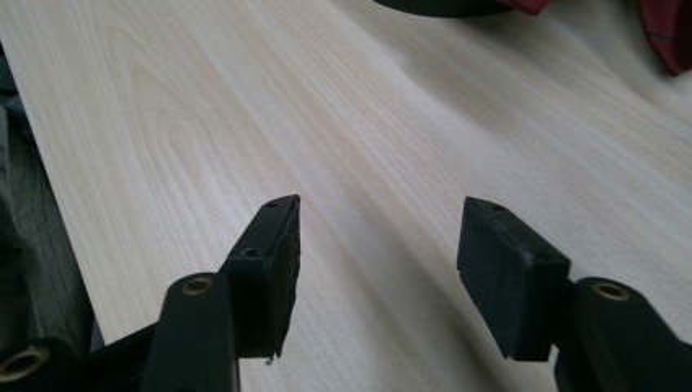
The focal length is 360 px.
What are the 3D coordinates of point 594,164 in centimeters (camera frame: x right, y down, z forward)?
(8.8, -1.1, 12.4)

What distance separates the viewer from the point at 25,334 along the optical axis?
233mm

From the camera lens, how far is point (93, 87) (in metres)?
0.202

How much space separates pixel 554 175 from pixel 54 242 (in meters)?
0.319

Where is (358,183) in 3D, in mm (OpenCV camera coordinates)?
(5, -5, 144)

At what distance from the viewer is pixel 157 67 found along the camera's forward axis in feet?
0.635

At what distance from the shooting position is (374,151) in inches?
5.77

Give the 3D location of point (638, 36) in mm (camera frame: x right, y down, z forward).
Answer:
(111, -60, 134)

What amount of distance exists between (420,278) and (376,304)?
1.9cm

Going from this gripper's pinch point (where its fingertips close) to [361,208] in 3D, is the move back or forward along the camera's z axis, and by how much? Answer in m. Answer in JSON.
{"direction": "forward", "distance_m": 0.029}

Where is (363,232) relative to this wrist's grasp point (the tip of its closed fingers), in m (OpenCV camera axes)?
(-0.002, 0.008, 0.025)

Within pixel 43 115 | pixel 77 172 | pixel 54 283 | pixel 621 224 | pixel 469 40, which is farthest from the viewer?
pixel 54 283

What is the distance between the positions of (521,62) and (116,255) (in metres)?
0.196

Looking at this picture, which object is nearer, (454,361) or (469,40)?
(454,361)

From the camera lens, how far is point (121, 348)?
0.062 meters

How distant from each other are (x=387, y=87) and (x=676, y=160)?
0.346ft

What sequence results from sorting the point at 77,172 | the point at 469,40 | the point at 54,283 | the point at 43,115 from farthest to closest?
the point at 54,283, the point at 43,115, the point at 77,172, the point at 469,40

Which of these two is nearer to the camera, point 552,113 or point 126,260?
point 552,113

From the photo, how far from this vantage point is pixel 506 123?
13.6 centimetres

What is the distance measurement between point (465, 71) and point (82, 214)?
0.194 m

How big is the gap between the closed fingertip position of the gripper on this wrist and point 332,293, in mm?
39

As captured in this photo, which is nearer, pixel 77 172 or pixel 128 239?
pixel 128 239

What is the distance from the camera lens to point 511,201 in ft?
0.418

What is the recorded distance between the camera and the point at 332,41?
169mm

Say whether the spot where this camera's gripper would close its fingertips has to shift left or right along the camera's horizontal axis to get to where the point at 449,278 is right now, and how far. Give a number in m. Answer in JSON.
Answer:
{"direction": "right", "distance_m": 0.028}

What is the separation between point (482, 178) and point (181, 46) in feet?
0.562

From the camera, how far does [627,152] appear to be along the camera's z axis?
123 mm
